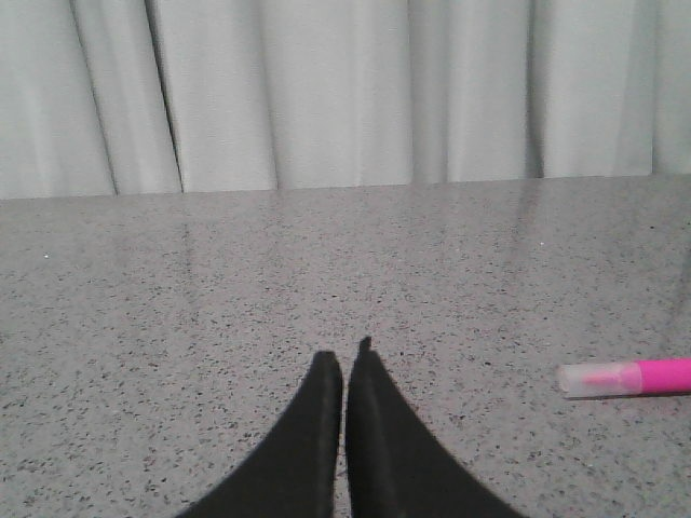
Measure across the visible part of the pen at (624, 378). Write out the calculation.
Actual size ≈ 1.6 cm
Edge pixels: (624, 362), (626, 396)
Size in the image = √((626 - 624)² + (396 - 362)²) = 34 px
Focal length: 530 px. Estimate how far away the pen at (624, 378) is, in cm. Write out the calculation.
Depth = focal length × actual size / size in the image = 530 × 1.6 / 34 = 24.9 cm
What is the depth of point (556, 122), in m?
0.62
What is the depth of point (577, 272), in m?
0.39
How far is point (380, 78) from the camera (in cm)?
57.2
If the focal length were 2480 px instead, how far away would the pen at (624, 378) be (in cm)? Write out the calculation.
Depth = focal length × actual size / size in the image = 2480 × 1.6 / 34 = 116.7 cm
